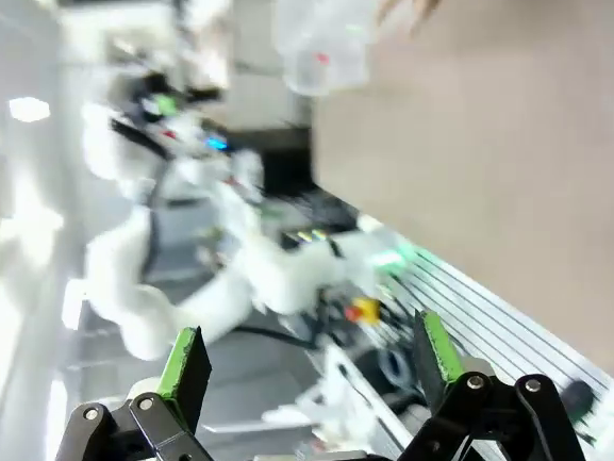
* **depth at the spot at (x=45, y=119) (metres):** 3.920
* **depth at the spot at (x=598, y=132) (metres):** 0.351
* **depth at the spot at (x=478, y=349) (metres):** 0.780
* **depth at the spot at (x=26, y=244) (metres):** 2.882
